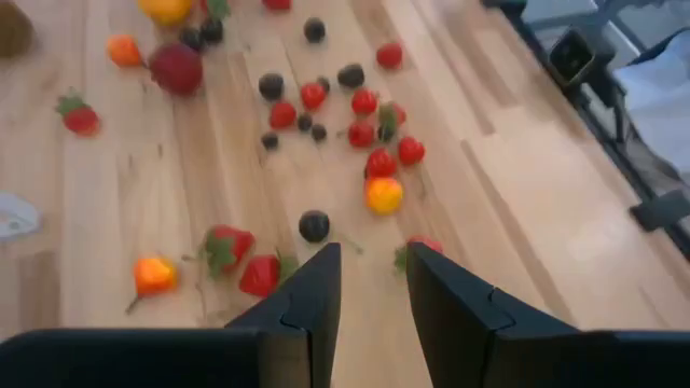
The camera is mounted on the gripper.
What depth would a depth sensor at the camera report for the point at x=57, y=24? ~37.0 cm
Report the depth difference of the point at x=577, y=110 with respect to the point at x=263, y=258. ~11.6 cm
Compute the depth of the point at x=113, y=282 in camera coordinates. ~26.0 cm
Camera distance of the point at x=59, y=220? ~27.8 cm
